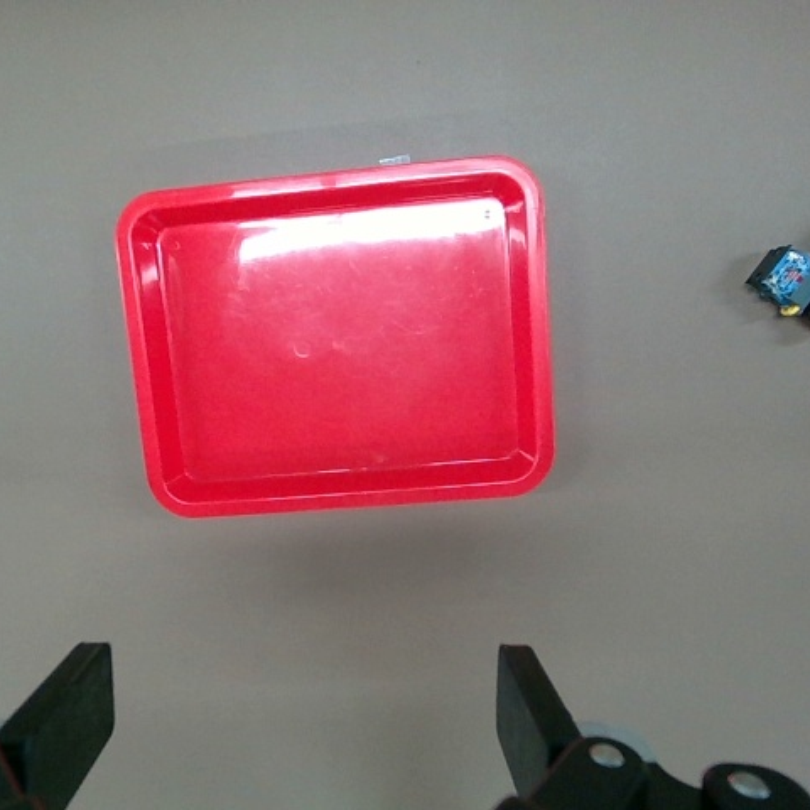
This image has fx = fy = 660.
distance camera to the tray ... 21.4 inches
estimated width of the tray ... 13.1 inches
